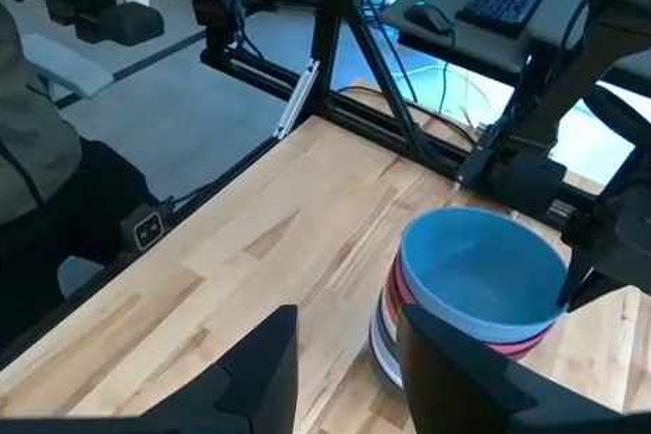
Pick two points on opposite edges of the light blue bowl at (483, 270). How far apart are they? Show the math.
Real size: about 14.6 cm
Edges: (403, 234), (561, 313)
Size in the image = sqrt((561 - 403)^2 + (313 - 234)^2) = 177 px
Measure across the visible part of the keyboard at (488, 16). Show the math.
Real size: about 17.5 cm
Edges: (456, 16), (530, 16)
Size in the image = 530 - 456 = 74 px
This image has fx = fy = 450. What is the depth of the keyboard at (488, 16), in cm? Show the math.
Distance = focal length * real size / size in the image = 450 * 17.5 / 74 = 106.4 cm
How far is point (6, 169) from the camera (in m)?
0.800
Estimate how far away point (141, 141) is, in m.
2.035
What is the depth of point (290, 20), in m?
3.038
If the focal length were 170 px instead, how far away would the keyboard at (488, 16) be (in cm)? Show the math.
Distance = focal length * real size / size in the image = 170 * 17.5 / 74 = 40.2 cm
